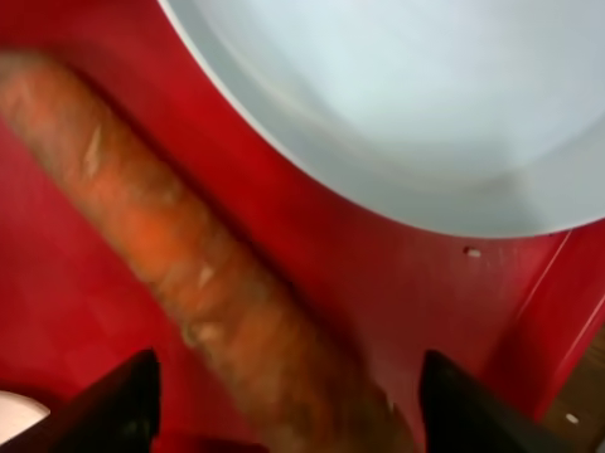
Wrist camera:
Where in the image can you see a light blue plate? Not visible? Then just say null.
(x=431, y=101)
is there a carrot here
Yes.
